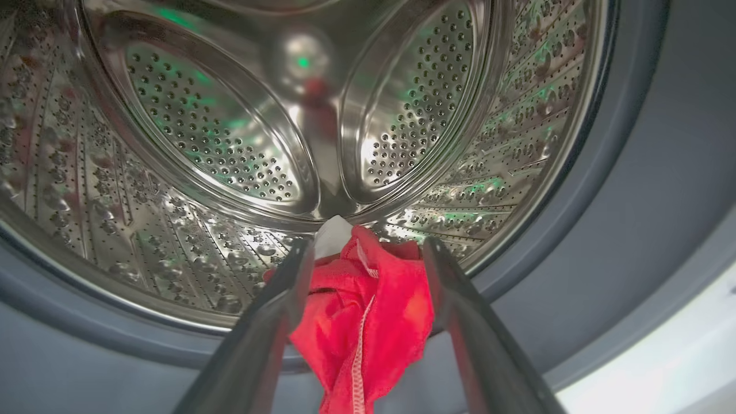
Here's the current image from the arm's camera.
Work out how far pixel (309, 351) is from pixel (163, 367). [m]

0.110 meters

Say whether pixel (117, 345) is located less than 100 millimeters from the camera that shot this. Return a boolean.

false

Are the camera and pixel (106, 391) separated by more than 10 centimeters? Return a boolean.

true

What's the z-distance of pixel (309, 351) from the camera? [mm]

158 millimeters

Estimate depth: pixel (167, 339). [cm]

19.6 centimeters

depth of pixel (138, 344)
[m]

0.184 meters

